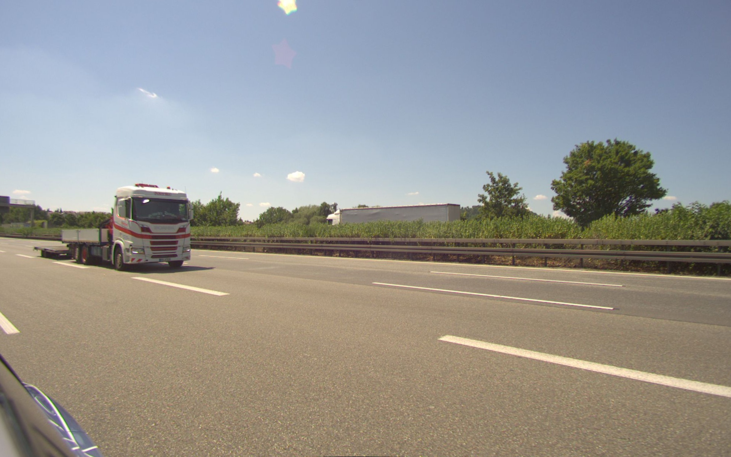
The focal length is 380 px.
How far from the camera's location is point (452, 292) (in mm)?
9800

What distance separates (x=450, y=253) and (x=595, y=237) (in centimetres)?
620

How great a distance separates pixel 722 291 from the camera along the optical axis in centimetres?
937

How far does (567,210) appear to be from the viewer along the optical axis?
1435 inches

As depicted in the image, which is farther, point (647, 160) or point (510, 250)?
point (647, 160)

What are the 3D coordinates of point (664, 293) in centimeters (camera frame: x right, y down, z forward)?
(752, 158, 938)

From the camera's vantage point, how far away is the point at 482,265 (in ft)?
58.3

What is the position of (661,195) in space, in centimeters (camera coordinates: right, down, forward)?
(2479, -249, 3126)

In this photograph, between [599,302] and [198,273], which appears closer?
[599,302]

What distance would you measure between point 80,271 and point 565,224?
2141 cm

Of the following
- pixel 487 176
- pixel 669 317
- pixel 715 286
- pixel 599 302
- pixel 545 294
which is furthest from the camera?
pixel 487 176

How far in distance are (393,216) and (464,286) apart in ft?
93.6

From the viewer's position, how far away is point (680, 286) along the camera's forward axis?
10.5 metres

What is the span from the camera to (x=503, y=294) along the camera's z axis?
360 inches

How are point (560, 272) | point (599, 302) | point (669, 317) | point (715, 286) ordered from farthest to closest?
point (560, 272) > point (715, 286) > point (599, 302) > point (669, 317)

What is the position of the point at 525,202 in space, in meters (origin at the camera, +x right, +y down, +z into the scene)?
(17.81, -2.56, 40.93)

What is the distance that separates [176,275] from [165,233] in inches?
170

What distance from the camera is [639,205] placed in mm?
33336

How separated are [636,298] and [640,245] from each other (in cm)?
637

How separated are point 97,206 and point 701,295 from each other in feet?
72.6

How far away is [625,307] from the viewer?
7448 mm

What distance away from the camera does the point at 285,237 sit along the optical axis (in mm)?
27422

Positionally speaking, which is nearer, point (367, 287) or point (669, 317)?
point (669, 317)
